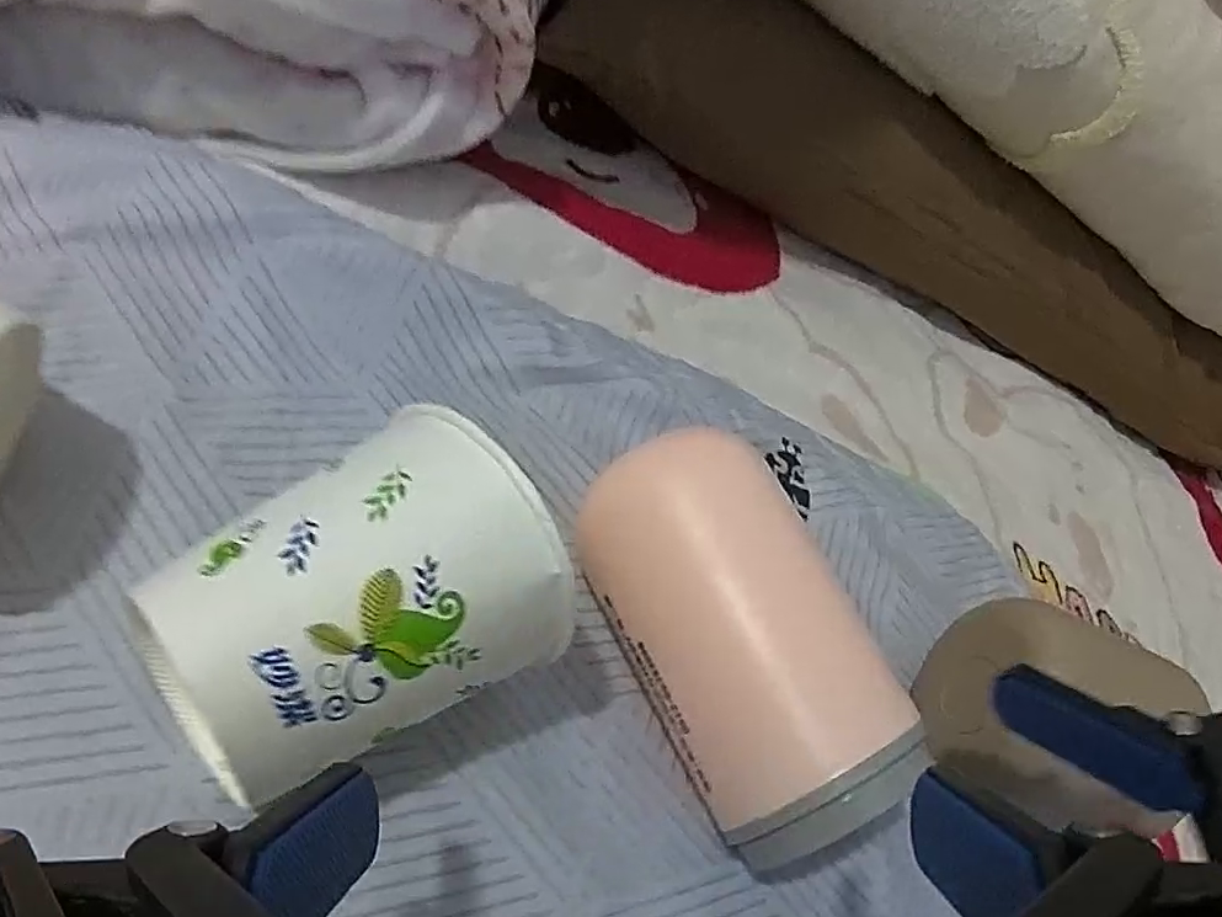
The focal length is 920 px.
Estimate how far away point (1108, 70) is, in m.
0.346
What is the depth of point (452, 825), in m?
0.218
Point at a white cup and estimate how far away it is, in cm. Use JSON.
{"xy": [355, 602], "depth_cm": 16.9}
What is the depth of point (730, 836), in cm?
23.6
